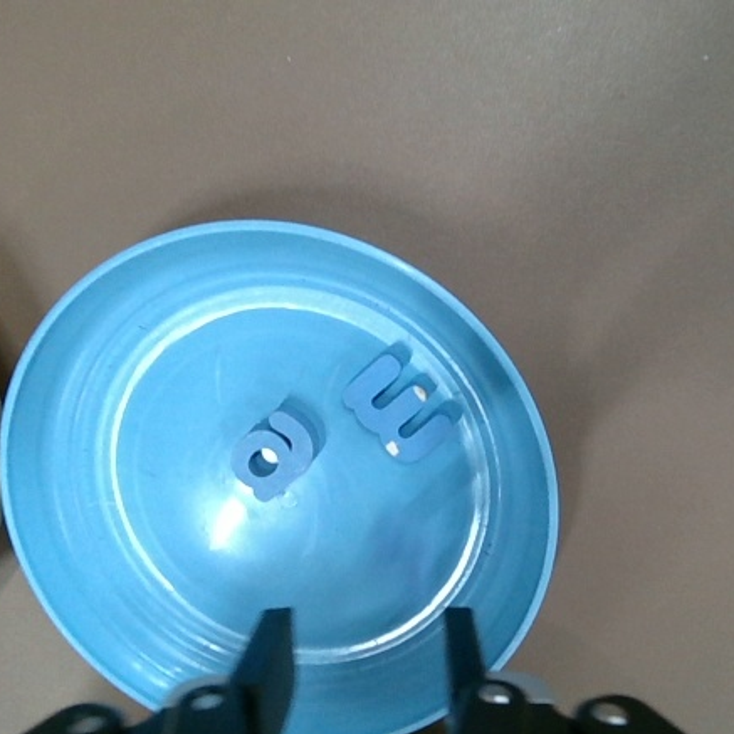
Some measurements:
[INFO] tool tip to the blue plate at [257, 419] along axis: 8.4 centimetres
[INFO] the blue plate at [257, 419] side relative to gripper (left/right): left
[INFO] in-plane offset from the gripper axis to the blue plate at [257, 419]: 4.4 centimetres left / 4.6 centimetres up
